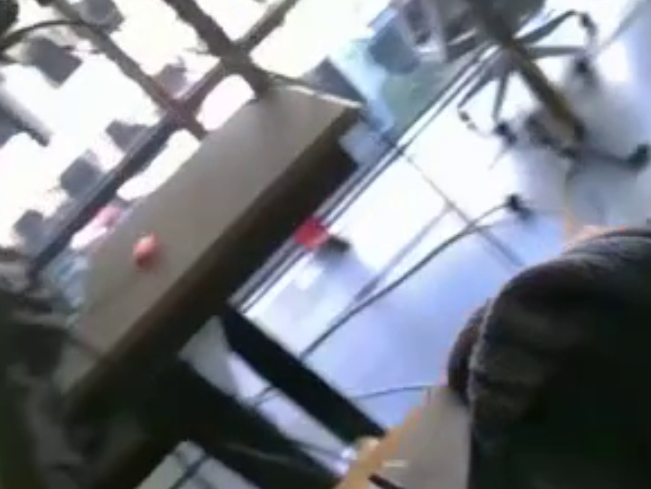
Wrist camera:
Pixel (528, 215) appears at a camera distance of 2.39 m.
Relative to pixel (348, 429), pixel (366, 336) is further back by 1.20 m.
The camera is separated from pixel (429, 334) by 2.34 m.
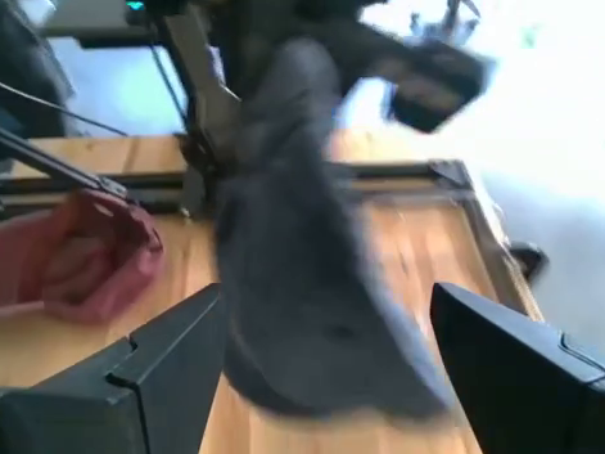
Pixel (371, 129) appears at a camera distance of 0.74 m.
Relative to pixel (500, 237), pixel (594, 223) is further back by 1.17 m.
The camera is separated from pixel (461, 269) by 0.57 m.
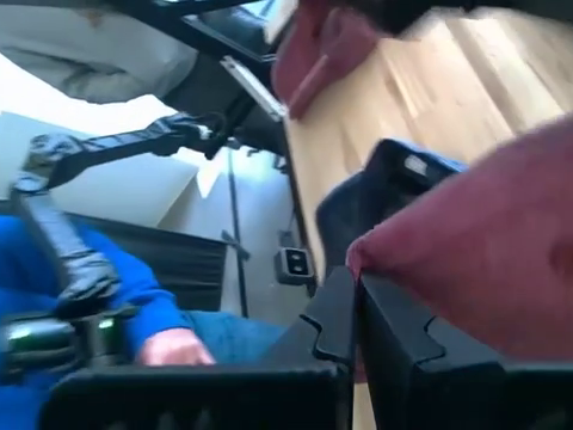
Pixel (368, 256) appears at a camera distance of 0.11 m.
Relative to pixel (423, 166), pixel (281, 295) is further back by 1.70 m.
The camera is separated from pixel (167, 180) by 3.39 m.
